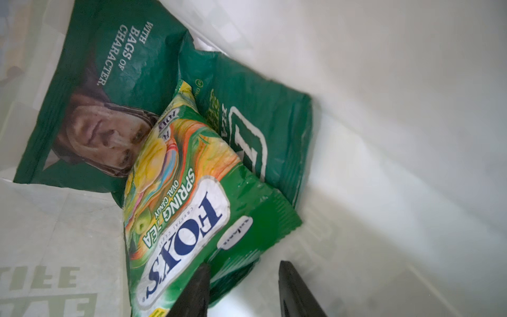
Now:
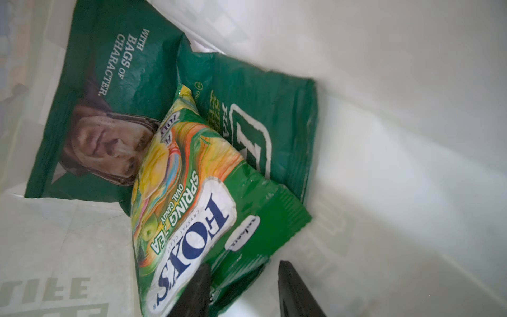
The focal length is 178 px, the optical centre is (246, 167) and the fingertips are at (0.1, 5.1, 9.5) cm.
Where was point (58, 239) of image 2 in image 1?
[48, 227]
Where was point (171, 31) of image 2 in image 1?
[175, 27]
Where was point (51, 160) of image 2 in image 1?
[43, 147]
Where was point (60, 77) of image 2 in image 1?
[58, 63]
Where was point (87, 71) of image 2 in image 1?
[86, 60]
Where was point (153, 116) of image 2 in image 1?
[152, 110]
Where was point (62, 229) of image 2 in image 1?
[52, 217]
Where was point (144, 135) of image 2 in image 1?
[141, 128]
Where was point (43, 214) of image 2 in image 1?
[32, 200]
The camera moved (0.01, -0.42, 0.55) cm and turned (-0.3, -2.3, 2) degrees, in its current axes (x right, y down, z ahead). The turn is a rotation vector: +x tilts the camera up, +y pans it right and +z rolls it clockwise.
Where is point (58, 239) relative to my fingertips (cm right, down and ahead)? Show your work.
In image 1: (48, 227)
Lens distortion: small
Without the rotation = (48, 227) rotated by (0.3, 2.3, -2) degrees = (66, 230)
Disparity in y = 230 - 239 = -9 px, too small to triangulate
Depth by eye ~ 15.2 cm
Right of the camera ~ -16.1 cm
Down from the camera ~ 5.7 cm
Offset = (right, down, depth) - fingertips = (-16.1, 5.7, 15.2) - (0.1, 5.1, 9.5) = (-16.2, 0.6, 5.7) cm
Between the fingers? no
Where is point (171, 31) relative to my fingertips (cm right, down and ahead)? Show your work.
In image 1: (175, 27)
Lens distortion: small
Without the rotation = (175, 27) rotated by (0.3, 2.3, -2) degrees = (178, 30)
Disparity in x = 178 - 171 = 7 px, too small to triangulate
Depth by eye ~ 15.1 cm
Right of the camera ~ -6.3 cm
Down from the camera ~ -10.8 cm
Offset = (right, down, depth) - fingertips = (-6.3, -10.8, 15.1) - (0.1, 5.1, 9.5) = (-6.4, -15.9, 5.6) cm
Between the fingers? no
